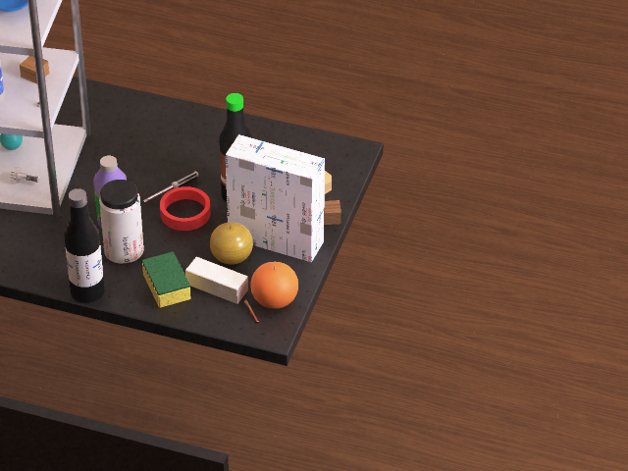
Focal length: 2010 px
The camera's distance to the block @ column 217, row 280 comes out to 11.5 feet.
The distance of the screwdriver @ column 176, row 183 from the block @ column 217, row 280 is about 1.0 feet.
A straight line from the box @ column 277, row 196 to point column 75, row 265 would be 1.2 feet long.
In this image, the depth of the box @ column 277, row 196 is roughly 11.5 feet.
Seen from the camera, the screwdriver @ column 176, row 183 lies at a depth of 12.2 feet.
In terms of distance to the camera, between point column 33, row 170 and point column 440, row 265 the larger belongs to point column 440, row 265.
